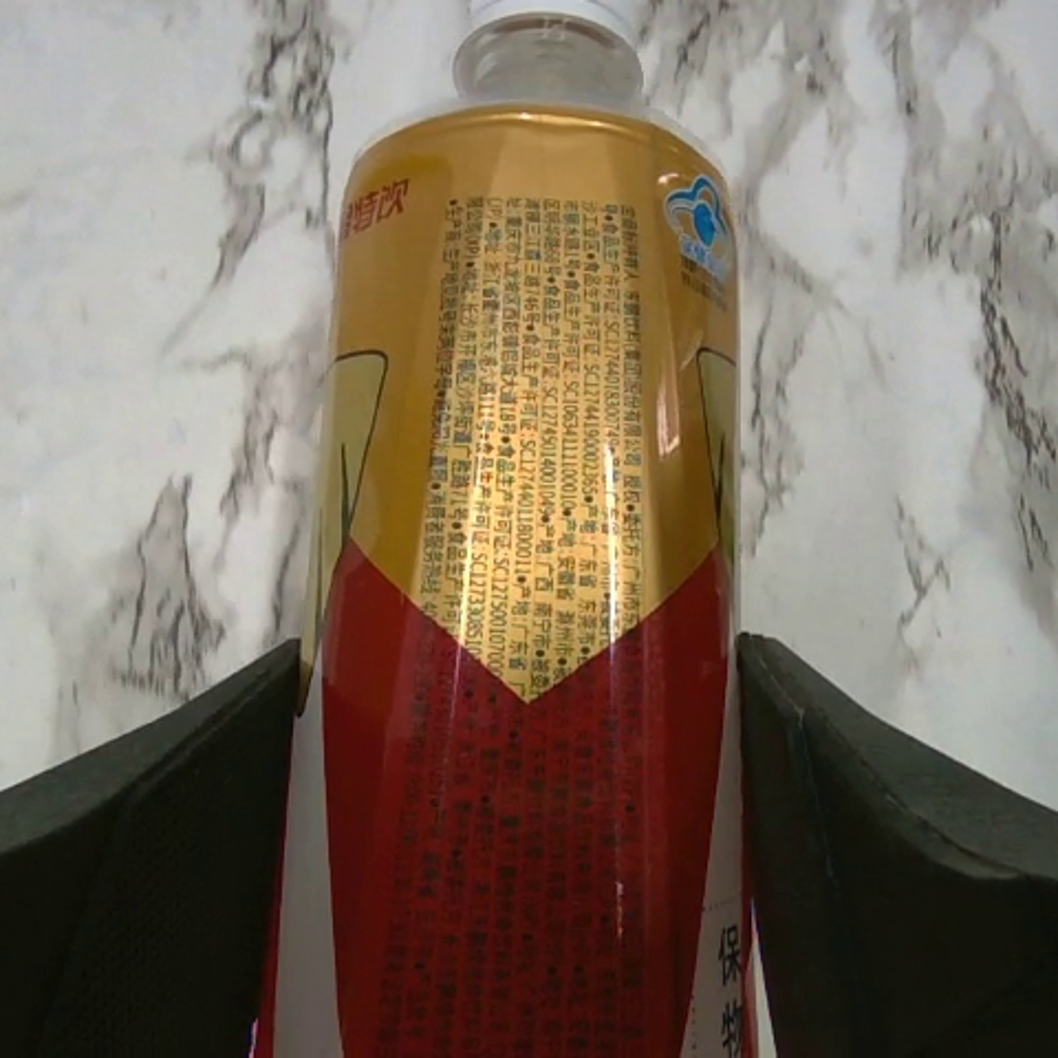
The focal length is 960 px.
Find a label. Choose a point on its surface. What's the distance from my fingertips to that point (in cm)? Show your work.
Where the fingertips would meet: at (523, 660), depth ≈ 14.9 cm
Label: at (512, 920), depth ≈ 10.6 cm
Ahead = object depth − fingertip depth = 10.6 − 14.9 = -4.3 cm
Right of the fingertips ≈ 0.1 cm
Down from the fingertips ≈ 2.4 cm
Straight-line distance = √(ahead² + right² + down²) = √((-4.3)² + 0.1² + 2.4²) = 4.9 cm
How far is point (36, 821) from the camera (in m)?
0.080
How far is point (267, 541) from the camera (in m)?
0.181
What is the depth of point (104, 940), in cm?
7.7
